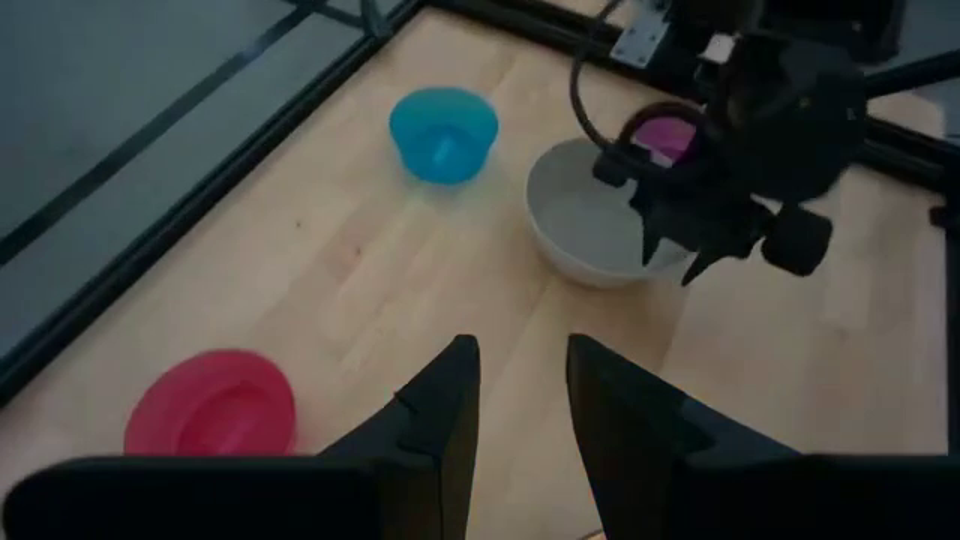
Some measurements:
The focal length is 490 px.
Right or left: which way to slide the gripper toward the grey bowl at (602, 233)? Right, as far as I can tell.
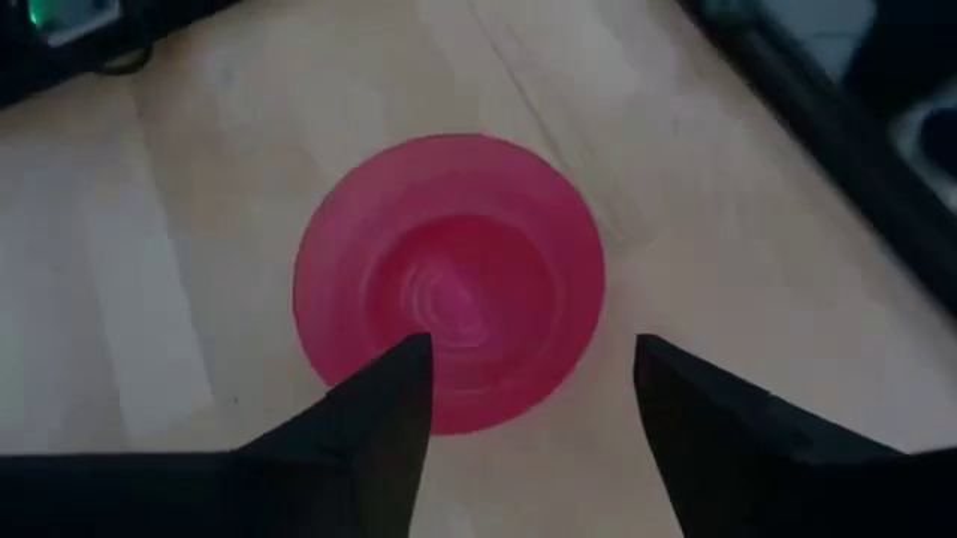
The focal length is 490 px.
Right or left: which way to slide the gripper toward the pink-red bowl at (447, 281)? Left, as far as I can tell.
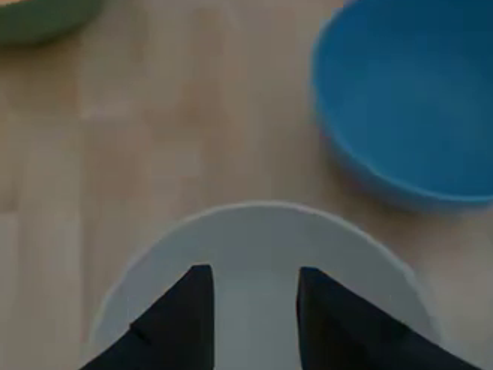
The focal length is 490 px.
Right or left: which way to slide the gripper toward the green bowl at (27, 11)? Left, as far as I can tell.
